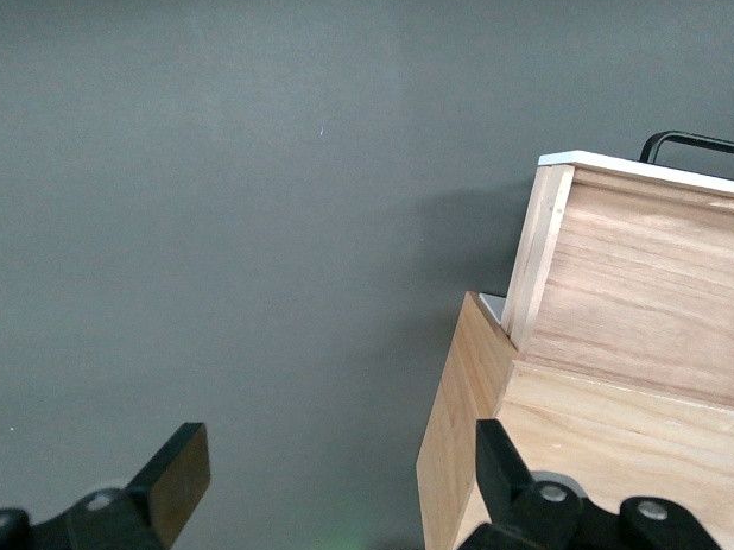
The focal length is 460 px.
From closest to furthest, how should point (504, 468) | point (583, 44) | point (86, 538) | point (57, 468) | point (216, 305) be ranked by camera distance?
point (86, 538), point (504, 468), point (583, 44), point (216, 305), point (57, 468)

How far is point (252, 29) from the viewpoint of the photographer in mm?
493

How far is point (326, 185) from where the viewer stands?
1.751 ft

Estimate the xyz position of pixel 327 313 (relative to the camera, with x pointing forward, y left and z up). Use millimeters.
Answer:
(574, 49, -47)

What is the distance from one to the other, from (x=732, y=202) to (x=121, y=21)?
0.61 m

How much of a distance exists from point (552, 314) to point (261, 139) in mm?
363

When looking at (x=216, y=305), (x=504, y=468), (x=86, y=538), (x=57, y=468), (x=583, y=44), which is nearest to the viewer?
(x=86, y=538)

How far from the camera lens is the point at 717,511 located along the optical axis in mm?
380

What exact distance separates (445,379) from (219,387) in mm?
295

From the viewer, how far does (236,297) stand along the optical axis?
0.57 meters

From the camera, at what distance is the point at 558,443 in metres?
0.37

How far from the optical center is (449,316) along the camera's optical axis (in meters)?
0.57

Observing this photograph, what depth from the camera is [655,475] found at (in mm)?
373

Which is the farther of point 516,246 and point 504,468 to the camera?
point 516,246

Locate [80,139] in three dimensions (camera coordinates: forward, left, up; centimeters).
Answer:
(52.8, 32.9, 15.5)

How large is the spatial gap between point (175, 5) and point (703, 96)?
22.88 inches

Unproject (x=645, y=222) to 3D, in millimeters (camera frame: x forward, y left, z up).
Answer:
(416, -255, 48)

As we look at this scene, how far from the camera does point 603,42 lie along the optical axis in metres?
0.49

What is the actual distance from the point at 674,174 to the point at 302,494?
58.8 cm

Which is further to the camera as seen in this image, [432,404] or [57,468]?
[57,468]

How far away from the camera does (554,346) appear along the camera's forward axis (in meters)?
0.44

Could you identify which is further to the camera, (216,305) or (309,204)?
(216,305)

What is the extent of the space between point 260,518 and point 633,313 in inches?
22.11
